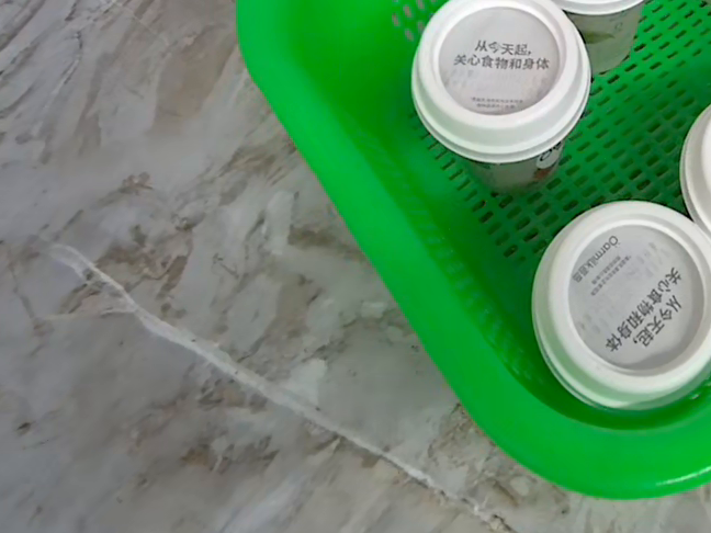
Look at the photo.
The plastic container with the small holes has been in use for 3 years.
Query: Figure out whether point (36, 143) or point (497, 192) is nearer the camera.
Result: point (497, 192)
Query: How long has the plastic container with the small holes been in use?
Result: It has been in use for 3 years.
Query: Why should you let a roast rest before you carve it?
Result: Resting helps the meat keep its juices when it is cut.
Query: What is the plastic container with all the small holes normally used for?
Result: It is normally used for holding and carrying things.
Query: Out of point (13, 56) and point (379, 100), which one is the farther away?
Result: point (13, 56)
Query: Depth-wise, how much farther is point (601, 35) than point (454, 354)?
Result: approximately 8.1cm
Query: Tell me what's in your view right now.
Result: I see a green plastic basket holding several cups with white lids and Chinese text on top, resting on a grey and brown marbled surface with a pale streak across it.
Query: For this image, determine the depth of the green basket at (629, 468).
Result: approximately 21.6cm
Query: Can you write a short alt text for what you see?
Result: Lidded paper cups sit in a bright green plastic basket on a marbled surface.
